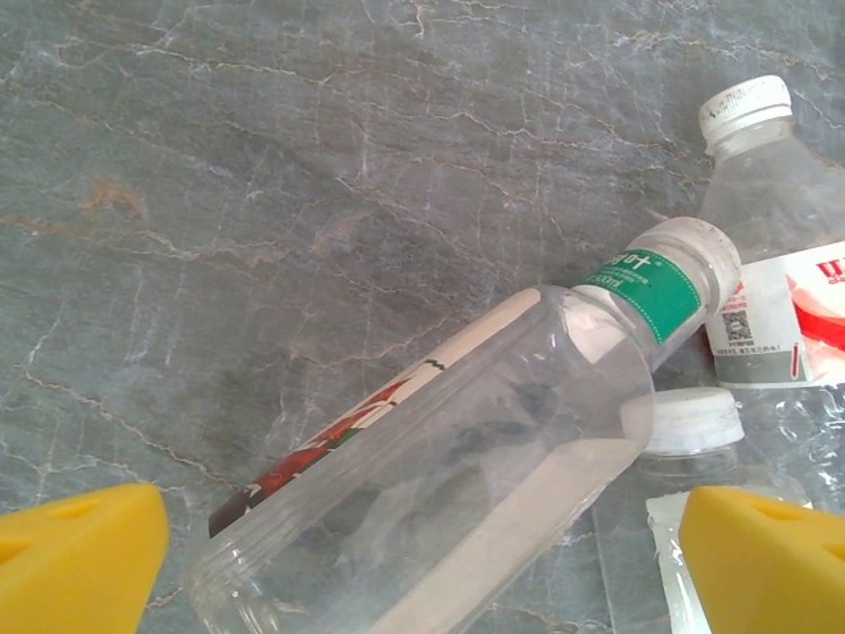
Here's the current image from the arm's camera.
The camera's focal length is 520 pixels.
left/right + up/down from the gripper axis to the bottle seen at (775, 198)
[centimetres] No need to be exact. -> 13 cm right; 3 cm up
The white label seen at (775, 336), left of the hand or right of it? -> Right
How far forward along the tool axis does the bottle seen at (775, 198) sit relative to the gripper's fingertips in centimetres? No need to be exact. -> 13 cm
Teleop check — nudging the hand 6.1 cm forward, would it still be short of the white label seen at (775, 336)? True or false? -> True
